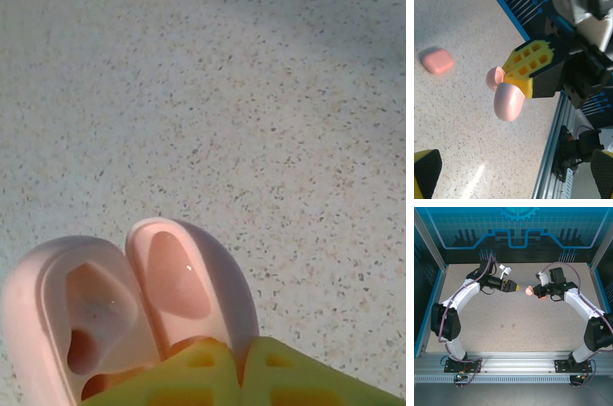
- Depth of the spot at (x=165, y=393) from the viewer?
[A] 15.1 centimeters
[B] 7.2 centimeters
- B
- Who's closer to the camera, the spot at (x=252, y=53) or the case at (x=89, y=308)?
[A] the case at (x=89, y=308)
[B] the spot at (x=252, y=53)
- A
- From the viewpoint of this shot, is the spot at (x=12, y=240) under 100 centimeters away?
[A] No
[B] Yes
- B
